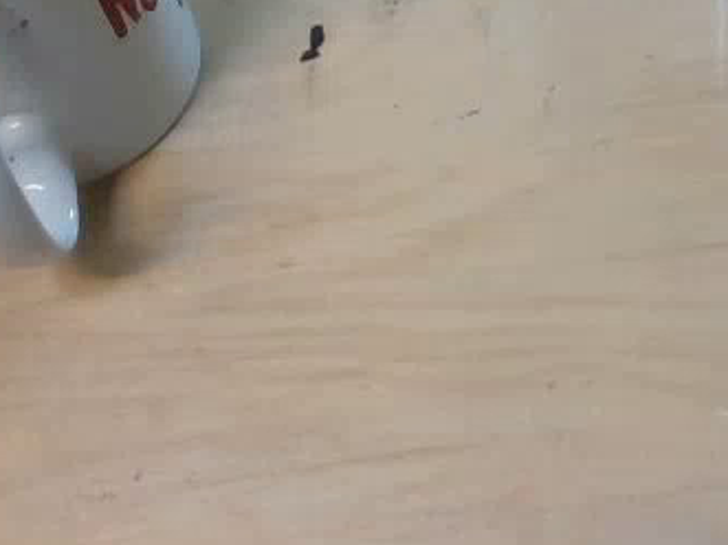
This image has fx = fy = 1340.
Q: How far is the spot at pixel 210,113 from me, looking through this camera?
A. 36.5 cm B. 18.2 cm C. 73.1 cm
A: A
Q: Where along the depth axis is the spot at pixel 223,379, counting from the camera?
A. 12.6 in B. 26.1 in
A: A
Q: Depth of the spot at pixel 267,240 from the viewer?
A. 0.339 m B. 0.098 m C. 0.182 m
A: A
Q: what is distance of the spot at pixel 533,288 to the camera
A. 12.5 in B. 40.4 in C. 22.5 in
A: A
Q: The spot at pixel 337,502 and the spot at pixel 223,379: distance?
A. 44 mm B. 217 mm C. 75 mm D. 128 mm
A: A
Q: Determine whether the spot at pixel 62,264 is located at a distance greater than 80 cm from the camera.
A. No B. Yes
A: A
